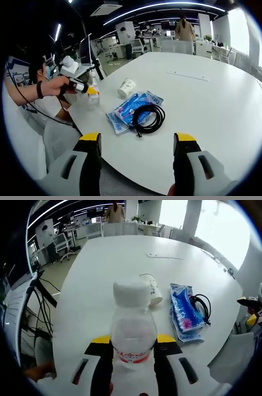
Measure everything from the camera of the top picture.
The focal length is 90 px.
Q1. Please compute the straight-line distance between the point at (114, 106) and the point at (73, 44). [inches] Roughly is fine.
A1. 236 inches

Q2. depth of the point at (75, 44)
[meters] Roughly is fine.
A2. 3.74 meters

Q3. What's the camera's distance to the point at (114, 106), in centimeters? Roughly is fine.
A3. 39 centimeters

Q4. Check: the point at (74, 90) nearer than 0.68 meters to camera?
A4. Yes

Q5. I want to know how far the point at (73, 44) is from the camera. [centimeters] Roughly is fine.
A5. 368 centimeters

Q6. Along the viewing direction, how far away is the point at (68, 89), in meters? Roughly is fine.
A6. 0.28 meters

